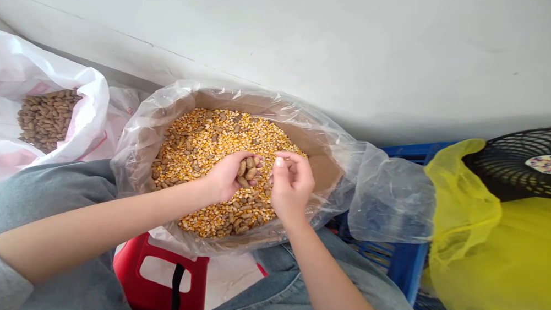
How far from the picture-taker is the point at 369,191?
1.407 ft

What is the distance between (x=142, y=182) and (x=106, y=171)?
0.078 m

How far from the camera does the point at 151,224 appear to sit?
14.1cm

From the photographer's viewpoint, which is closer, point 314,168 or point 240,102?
point 240,102

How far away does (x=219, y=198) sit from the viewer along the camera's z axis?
20.3 centimetres

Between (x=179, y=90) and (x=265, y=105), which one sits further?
(x=265, y=105)

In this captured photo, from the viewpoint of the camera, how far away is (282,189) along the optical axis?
241 mm

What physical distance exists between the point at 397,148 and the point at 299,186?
15.30 inches

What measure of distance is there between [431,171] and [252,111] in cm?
37.3

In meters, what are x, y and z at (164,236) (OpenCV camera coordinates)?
(-0.232, 0.242, 0.318)

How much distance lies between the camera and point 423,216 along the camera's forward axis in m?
0.419

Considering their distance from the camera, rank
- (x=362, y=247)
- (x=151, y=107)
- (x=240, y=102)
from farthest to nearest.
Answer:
(x=362, y=247) → (x=240, y=102) → (x=151, y=107)

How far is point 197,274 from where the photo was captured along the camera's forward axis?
464 millimetres

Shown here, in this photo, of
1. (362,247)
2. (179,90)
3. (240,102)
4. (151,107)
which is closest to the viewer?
(151,107)

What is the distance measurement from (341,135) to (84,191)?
50.6 cm

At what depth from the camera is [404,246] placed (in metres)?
0.430

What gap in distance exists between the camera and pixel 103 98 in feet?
0.801

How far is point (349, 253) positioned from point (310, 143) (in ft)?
1.073

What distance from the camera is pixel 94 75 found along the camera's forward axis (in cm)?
24.4

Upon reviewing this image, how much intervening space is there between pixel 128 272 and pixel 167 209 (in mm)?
424

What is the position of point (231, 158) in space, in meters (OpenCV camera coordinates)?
(-0.057, 0.006, 0.230)

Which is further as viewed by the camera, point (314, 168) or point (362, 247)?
point (314, 168)

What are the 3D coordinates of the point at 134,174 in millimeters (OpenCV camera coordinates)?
(-263, 50, 266)
